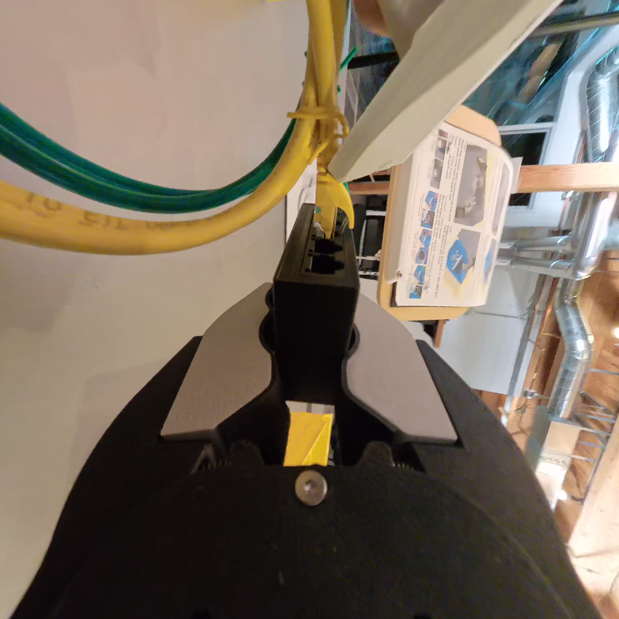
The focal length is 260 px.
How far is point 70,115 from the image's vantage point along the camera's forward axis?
0.452 ft

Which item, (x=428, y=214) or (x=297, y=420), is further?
(x=428, y=214)

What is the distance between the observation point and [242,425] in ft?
0.216

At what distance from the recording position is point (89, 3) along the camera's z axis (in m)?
0.140

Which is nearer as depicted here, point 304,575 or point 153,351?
point 304,575

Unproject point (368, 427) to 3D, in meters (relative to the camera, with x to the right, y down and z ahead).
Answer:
(0.015, 0.031, 0.068)

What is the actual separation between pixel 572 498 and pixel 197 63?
5.261 metres

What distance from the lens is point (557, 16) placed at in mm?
3001

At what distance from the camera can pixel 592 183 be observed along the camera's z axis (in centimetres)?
209.6

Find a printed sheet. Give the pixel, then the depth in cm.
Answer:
(452, 214), 43.8 cm

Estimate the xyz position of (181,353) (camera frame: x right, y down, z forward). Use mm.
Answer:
(-41, 14, 84)

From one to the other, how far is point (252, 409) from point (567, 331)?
3951mm

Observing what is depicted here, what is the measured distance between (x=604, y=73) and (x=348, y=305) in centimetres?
424.8

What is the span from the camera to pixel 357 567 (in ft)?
0.132

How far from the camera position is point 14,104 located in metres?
0.118

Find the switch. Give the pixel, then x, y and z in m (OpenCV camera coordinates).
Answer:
(315, 321), at (0.002, 0.004, 0.079)

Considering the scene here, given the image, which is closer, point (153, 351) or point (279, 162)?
point (279, 162)

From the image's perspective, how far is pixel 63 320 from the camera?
0.145m

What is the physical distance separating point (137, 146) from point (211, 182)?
7.4 centimetres
